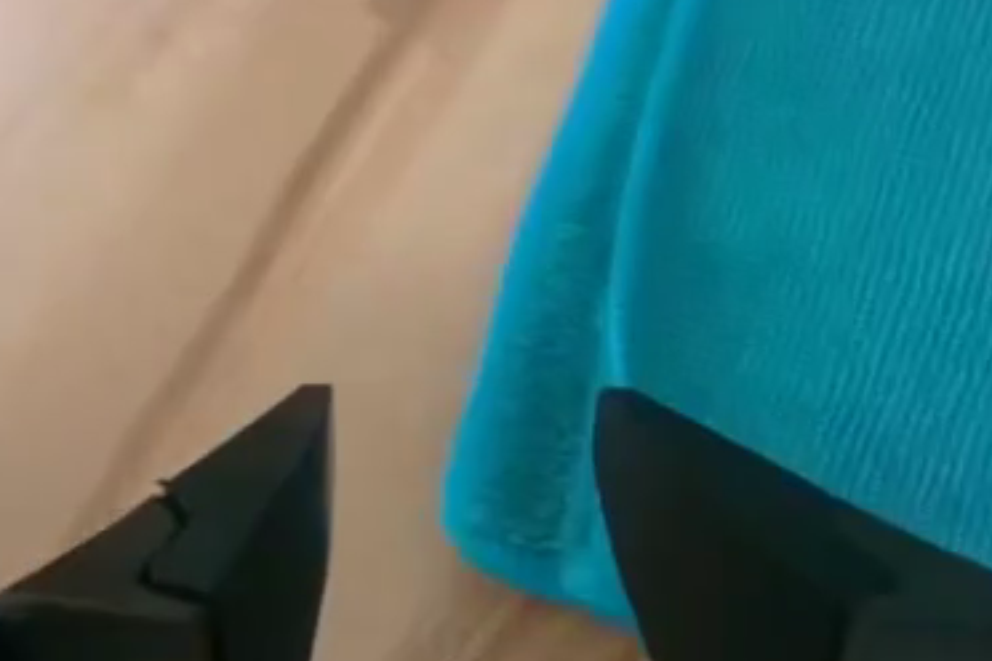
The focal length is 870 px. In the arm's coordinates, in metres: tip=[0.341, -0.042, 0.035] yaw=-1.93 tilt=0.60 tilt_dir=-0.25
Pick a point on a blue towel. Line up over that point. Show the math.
Blue towel: pixel (876, 235)
Going straight down, the gripper lands at: (465, 436)
Error right in the image ~ 0.062 m
Error up in the image ~ 0.030 m
Image right, in the arm's axes = (cos(yaw), sin(yaw)) = (cos(-1.93), sin(-1.93)) = (-0.352, -0.936)
Image up, in the arm's axes = (-sin(yaw), cos(yaw)) = (0.936, -0.352)
Move = error right * image right + error up * image up = 0.062 * (-0.352, -0.936) + 0.030 * (0.936, -0.352) = (0.006, -0.069) m
Target = tip + move = (0.341, -0.042) + (0.006, -0.069) = (0.347, -0.111) m
Distance to move = sqrt(0.006**2 + (-0.069)**2) = 0.069 m
Already lined up (within 0.02 m)? 0.069 >= 0.02, so no
